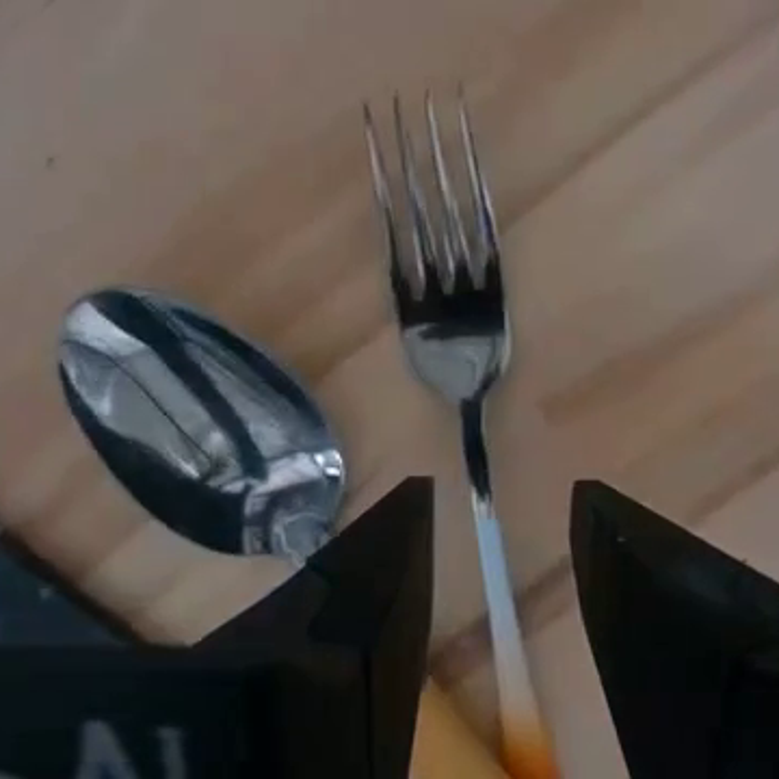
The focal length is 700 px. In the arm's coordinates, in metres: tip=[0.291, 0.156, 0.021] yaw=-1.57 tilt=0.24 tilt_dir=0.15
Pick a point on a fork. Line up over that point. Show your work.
Fork: at (455, 368)
Going straight down, the gripper lands at: (506, 475)
Error right in the image ≈ -0.010 m
Error up in the image ≈ 0.022 m
Image right, in the arm's axes = (cos(yaw), sin(yaw)) = (cos(-1.57), sin(-1.57)) = (0.001, -1.000)
Image up, in the arm's axes = (-sin(yaw), cos(yaw)) = (1.000, 0.001)
Move = error right × image right + error up × image up = -0.010 × (0.001, -1.000) + 0.022 × (1.000, 0.001) = (0.022, 0.010) m
New position = tip + move = (0.291, 0.156) + (0.022, 0.010) = (0.313, 0.166) m
Distance to move = √(0.022² + 0.010²) = 0.024 m
Already lined up (within 0.02 m)? 0.024 ≥ 0.02, so no
